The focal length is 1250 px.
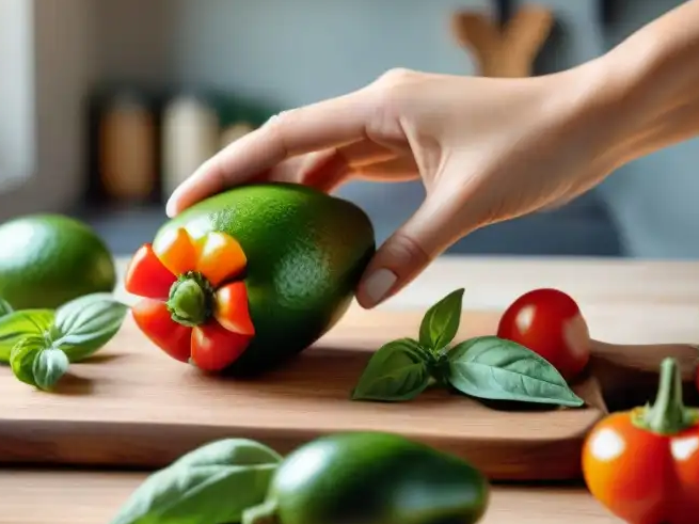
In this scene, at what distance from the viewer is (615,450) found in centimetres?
68

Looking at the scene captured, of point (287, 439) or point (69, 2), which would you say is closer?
point (287, 439)

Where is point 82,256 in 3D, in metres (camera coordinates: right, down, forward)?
(-0.23, 0.00, 1.06)

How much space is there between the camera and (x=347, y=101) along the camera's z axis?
1.00 metres

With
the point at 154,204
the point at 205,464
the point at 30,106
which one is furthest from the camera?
the point at 154,204

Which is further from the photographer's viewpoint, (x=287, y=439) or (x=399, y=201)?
(x=399, y=201)

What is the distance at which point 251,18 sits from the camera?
2787 millimetres

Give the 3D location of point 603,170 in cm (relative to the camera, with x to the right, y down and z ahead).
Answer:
(21, -8, 105)

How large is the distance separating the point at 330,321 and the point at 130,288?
0.15 meters

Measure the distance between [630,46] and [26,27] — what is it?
1362 millimetres

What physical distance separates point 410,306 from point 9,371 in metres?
0.47

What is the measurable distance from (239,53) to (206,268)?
2.02m

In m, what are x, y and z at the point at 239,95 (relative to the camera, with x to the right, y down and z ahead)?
(-0.25, -0.38, 2.81)

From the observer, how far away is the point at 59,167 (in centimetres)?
244

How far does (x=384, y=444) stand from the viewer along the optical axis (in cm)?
62

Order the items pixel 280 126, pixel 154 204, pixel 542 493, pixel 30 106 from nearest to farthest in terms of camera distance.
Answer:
pixel 542 493 < pixel 280 126 < pixel 30 106 < pixel 154 204

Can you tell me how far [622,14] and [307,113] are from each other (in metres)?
1.91

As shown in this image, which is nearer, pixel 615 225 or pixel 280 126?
pixel 280 126

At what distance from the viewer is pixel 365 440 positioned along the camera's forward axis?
24.5 inches

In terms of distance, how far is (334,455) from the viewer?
0.61 metres

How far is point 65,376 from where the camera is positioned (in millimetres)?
890

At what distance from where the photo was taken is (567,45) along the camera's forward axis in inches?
109

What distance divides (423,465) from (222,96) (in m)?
2.26
